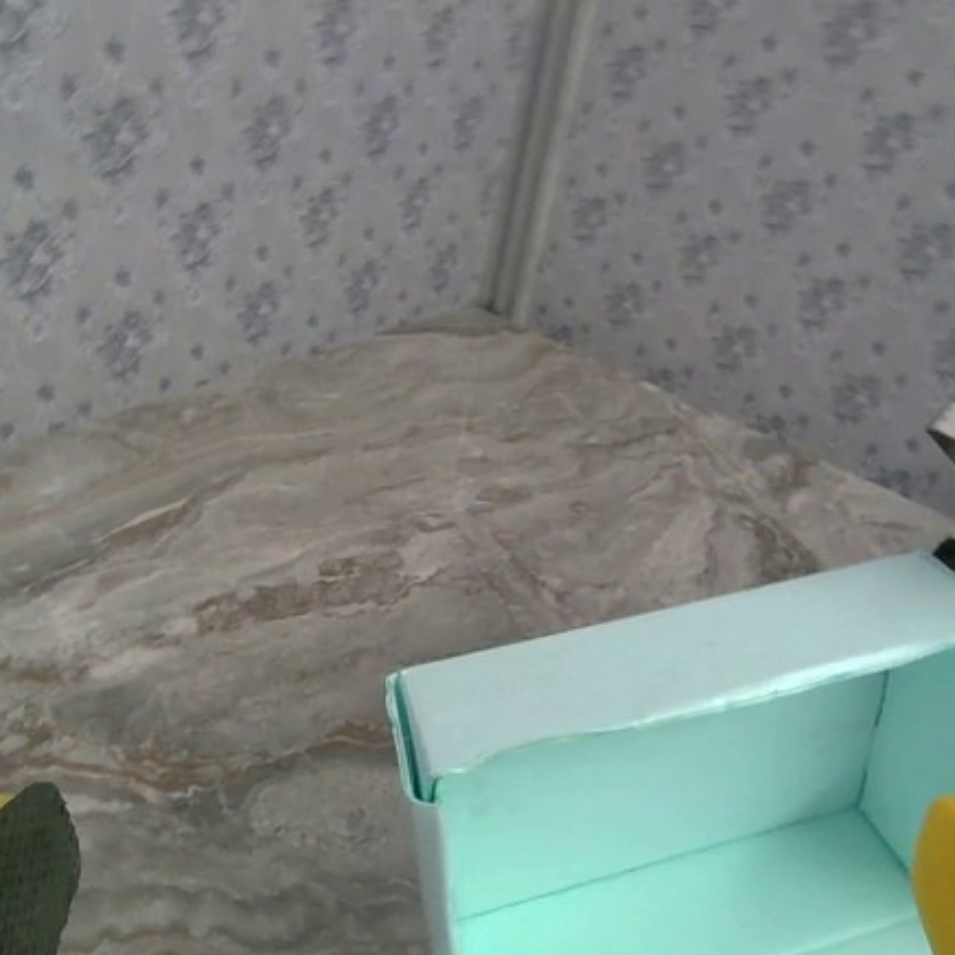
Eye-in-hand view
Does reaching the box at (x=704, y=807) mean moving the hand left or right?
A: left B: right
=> B
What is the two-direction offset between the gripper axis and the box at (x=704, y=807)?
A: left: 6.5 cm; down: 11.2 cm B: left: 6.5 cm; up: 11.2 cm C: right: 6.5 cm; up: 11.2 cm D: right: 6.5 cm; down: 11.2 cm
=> D
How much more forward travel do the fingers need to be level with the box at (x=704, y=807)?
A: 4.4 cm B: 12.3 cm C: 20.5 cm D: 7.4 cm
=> B
